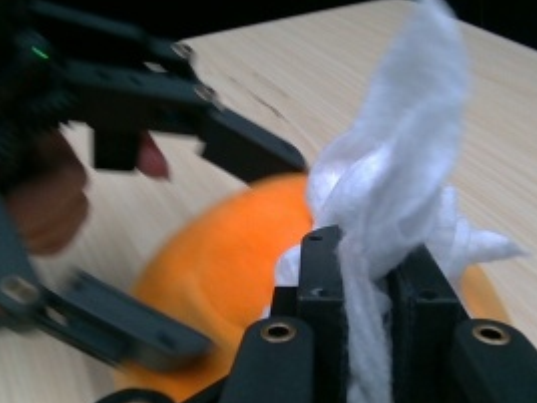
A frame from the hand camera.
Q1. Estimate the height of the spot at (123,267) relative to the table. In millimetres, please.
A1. About 0mm.

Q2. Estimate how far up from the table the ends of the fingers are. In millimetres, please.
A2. About 109mm.

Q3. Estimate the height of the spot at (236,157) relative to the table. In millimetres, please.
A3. About 94mm.

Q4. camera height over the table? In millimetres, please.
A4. About 191mm.

